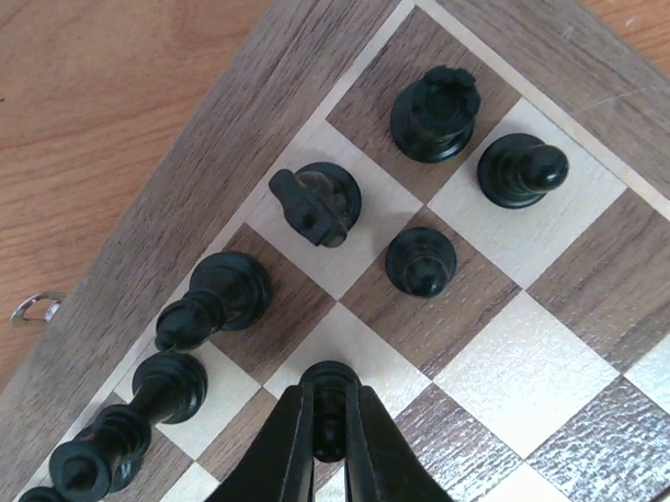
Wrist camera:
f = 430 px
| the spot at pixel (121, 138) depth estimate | 5 inches. |
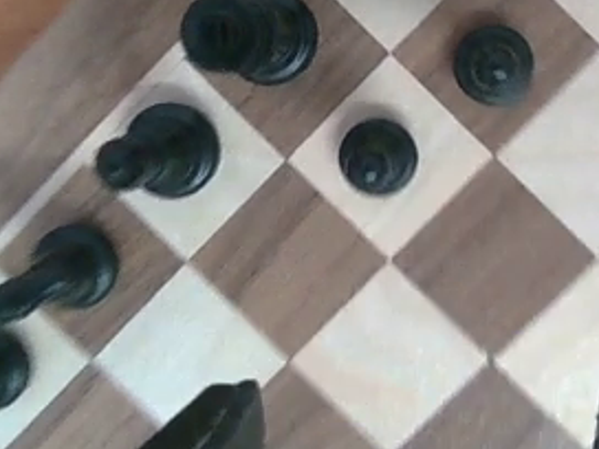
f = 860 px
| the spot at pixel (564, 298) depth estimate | 7 inches. |
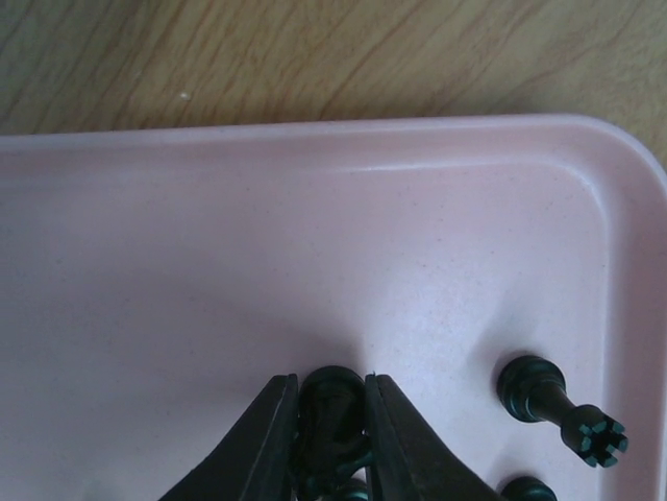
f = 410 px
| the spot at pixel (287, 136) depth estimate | 3 inches. |
